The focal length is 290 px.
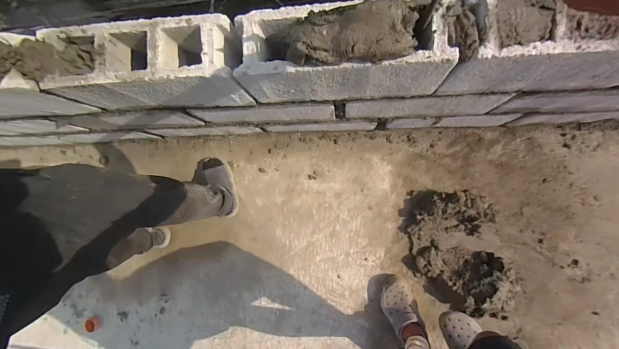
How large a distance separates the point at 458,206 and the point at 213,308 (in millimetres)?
1001

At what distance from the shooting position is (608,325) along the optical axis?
3.160 ft

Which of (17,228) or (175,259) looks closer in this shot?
(17,228)

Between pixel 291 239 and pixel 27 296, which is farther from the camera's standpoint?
pixel 291 239

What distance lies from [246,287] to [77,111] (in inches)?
31.94

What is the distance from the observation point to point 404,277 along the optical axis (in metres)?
1.071

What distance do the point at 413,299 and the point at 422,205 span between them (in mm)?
340

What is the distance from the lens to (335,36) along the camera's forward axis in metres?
0.472

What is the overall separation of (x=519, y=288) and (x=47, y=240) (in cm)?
130.6

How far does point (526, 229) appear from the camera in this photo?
1.026 meters

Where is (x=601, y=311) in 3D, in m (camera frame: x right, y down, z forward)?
(0.977, 0.457, 0.970)

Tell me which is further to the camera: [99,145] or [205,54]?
[99,145]

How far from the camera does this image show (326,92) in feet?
2.071

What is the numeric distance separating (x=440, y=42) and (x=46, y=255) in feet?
2.401

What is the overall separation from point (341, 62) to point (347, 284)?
864 millimetres

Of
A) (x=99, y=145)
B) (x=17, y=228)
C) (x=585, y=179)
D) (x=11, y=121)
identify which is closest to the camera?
(x=17, y=228)

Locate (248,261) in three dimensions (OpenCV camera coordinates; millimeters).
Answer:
(-241, 344, 1141)

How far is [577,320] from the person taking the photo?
38.72 inches

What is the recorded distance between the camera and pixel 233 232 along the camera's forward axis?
1156mm

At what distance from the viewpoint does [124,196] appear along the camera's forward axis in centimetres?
65.4

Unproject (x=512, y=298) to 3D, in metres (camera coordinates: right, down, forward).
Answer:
(0.683, 0.418, 0.977)

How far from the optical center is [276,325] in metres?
1.107

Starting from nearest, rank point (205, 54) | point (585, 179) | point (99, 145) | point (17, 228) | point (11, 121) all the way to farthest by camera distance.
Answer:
point (17, 228), point (205, 54), point (11, 121), point (585, 179), point (99, 145)
